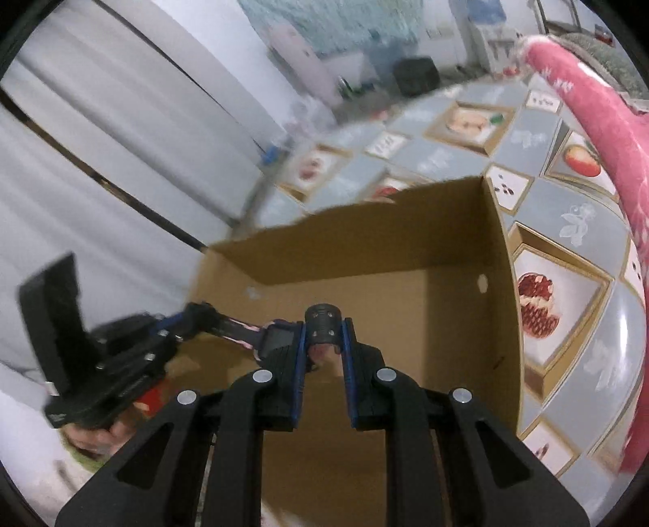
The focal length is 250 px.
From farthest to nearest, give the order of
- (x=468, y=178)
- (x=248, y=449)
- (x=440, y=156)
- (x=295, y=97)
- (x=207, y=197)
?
(x=295, y=97), (x=207, y=197), (x=440, y=156), (x=468, y=178), (x=248, y=449)

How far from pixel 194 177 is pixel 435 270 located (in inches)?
54.51

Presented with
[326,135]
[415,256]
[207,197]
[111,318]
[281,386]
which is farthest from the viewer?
[207,197]

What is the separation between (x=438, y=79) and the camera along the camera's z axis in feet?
3.498

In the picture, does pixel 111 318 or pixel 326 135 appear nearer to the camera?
pixel 326 135

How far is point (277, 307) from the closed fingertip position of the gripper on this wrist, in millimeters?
205

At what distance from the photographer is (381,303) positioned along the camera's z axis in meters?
0.249

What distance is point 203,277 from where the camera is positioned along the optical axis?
10.57 inches

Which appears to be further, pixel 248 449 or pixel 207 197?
pixel 207 197

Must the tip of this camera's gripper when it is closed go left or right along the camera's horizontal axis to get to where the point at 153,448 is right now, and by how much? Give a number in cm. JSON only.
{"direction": "left", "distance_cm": 4.9}

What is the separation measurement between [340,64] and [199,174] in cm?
128.2

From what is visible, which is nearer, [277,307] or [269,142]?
[277,307]

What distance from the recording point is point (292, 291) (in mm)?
323

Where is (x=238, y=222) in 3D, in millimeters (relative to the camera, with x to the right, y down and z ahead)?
(-515, -285, 1474)

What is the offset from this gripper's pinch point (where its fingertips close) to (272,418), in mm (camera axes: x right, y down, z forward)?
(-16, 8, -65)

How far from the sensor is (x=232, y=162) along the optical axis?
4.582 ft

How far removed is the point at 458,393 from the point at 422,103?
49.5 cm

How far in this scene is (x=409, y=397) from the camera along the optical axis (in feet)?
0.207

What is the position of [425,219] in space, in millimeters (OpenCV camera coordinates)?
(84, -39, 185)

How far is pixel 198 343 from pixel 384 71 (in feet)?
6.054

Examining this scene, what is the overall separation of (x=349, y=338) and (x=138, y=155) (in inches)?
55.83

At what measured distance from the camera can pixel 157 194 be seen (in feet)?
3.490

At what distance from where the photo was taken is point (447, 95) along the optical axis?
1.139ft

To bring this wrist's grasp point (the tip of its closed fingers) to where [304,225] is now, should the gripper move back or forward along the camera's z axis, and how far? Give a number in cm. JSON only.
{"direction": "forward", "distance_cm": 9.4}

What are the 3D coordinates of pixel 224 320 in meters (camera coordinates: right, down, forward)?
(-0.076, 0.040, 0.181)

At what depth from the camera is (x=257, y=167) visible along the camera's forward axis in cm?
154.5

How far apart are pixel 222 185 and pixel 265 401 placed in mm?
1507
